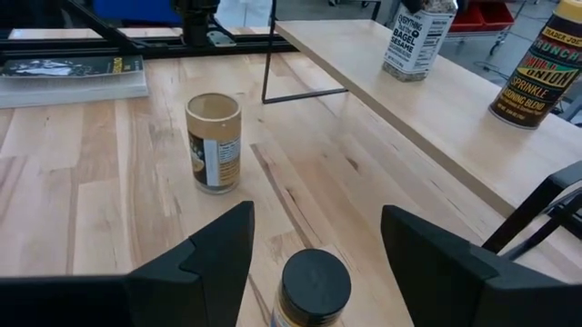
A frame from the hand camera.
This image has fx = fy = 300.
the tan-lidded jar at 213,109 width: 0.054 m
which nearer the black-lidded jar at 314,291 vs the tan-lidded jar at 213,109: The black-lidded jar
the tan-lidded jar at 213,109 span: 0.119 m
